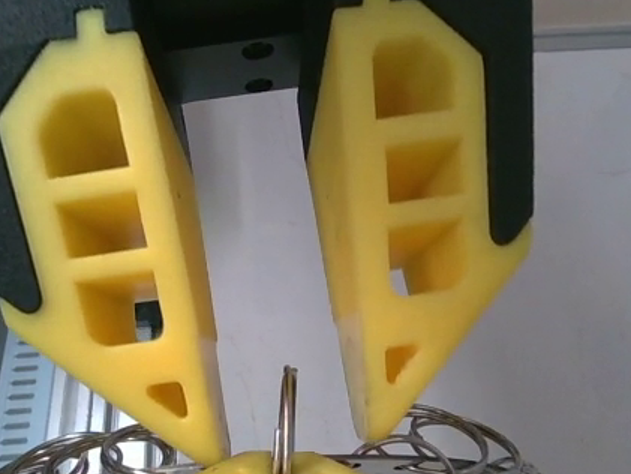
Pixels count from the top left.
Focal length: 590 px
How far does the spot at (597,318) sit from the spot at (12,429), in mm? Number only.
443
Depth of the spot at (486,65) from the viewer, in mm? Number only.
84
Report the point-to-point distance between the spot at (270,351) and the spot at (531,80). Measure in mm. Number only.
372
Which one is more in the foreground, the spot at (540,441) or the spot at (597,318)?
spot at (540,441)
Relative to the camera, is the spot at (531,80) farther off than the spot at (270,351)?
no
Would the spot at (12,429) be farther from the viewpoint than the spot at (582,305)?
no
